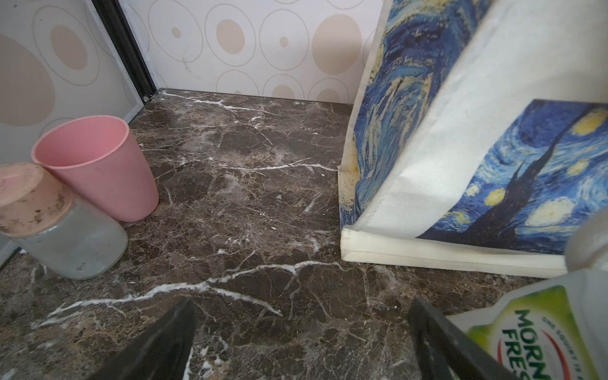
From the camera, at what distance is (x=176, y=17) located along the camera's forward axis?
0.421m

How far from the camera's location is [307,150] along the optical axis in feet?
1.259

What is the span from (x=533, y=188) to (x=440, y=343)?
0.511 feet

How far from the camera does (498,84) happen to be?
0.104 m

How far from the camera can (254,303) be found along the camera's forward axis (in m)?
0.227

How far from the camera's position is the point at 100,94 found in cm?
41.3

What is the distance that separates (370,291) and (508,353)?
0.389 feet

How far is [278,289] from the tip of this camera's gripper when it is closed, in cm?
15.4

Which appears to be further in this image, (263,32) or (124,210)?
(263,32)

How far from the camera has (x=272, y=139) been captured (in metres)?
0.398

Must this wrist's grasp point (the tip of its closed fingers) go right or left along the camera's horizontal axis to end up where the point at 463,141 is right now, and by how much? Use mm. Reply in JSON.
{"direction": "right", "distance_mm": 101}

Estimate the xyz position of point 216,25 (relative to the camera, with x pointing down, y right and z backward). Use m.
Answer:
(-0.310, -0.172, -0.430)

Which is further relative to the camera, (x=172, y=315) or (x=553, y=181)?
(x=553, y=181)

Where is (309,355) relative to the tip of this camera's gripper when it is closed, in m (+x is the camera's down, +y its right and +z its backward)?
(0.098, 0.008, -0.107)

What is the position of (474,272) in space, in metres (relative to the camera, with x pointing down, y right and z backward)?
(0.097, 0.216, -0.266)

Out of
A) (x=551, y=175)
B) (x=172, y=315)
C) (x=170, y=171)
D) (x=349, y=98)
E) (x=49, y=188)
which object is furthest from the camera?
(x=349, y=98)

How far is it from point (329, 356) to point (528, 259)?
0.264 m

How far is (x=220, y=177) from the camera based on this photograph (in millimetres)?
330

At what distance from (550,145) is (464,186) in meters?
0.052

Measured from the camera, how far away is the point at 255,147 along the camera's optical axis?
15.00 inches

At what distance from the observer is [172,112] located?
428 millimetres

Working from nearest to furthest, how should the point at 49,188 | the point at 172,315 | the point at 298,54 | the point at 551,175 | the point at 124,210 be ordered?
the point at 172,315, the point at 551,175, the point at 49,188, the point at 124,210, the point at 298,54

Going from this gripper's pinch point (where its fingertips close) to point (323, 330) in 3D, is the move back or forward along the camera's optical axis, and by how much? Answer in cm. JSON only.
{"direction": "forward", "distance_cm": 12.1}

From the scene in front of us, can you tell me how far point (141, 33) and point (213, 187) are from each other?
1.251 ft

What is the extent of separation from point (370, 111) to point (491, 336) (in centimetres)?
20.2

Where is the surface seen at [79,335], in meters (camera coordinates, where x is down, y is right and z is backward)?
(0.130, -0.209, -0.200)

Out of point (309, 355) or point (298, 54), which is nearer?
point (309, 355)
